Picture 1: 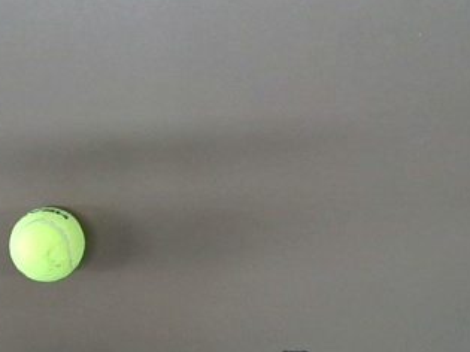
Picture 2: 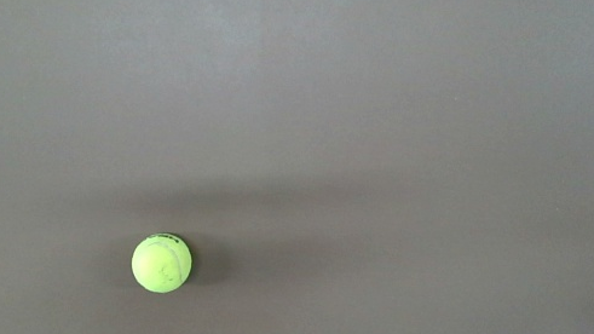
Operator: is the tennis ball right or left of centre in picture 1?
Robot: left
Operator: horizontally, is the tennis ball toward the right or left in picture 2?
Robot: left
